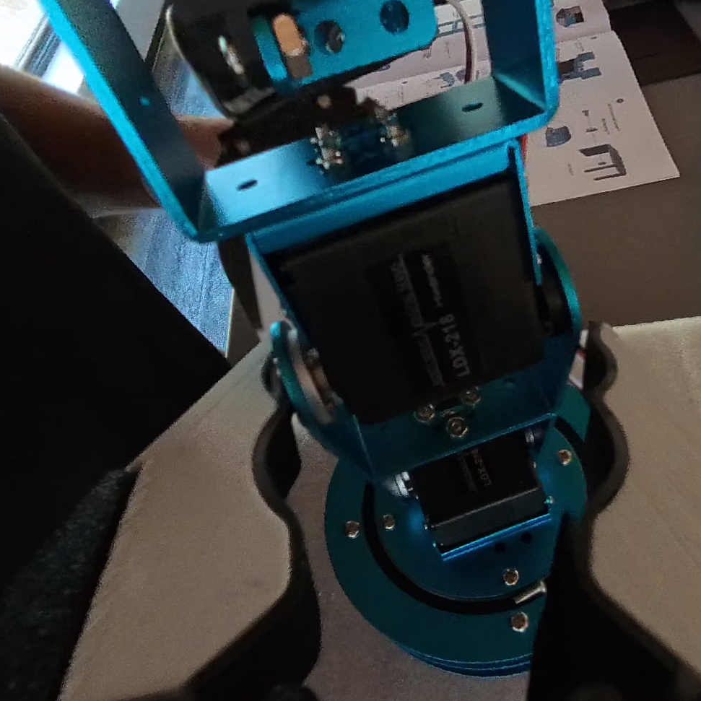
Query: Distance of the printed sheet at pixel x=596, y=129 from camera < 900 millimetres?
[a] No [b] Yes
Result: [b]
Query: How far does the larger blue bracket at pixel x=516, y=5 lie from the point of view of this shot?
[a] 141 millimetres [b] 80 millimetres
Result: [b]
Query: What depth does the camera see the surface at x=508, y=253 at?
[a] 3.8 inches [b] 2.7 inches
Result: [a]
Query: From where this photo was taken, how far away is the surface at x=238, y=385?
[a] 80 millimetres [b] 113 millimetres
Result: [b]
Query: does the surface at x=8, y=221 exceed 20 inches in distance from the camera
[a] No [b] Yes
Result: [a]
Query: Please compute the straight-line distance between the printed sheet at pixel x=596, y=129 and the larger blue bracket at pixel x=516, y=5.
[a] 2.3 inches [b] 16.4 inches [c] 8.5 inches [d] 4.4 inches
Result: [b]
